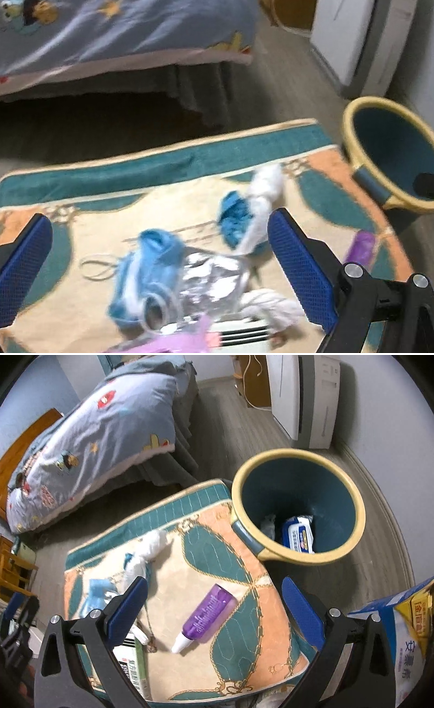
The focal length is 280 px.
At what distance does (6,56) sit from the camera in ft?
1.45

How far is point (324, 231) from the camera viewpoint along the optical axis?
1.083 ft

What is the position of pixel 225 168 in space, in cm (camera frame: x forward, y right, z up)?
(37.6, 1.1, 1.0)

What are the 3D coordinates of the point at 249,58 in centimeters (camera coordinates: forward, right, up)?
(46.7, 6.6, 21.1)

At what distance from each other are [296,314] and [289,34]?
137.2 cm

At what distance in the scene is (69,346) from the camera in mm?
210

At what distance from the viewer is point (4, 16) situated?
38.7cm

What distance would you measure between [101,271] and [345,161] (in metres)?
0.37

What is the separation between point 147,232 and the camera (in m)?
0.27

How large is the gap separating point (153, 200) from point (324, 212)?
8.76 inches

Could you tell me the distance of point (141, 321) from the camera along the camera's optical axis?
21.0cm

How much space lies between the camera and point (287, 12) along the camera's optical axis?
1255 millimetres

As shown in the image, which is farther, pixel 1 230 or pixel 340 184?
pixel 340 184

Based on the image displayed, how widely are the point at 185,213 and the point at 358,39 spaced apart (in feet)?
2.77

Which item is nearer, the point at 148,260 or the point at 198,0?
the point at 148,260

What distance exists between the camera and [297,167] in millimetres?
388

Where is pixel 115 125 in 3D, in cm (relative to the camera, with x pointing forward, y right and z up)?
(73.1, -28.6, 14.2)

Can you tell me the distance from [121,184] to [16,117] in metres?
0.67

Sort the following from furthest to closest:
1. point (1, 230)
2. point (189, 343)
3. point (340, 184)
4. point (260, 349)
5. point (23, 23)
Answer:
1. point (23, 23)
2. point (340, 184)
3. point (1, 230)
4. point (260, 349)
5. point (189, 343)

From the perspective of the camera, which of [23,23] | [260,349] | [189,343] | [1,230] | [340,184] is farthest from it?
[23,23]

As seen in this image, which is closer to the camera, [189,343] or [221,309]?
[189,343]

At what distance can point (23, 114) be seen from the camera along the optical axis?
71.7 centimetres

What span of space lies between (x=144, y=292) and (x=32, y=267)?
0.16 meters
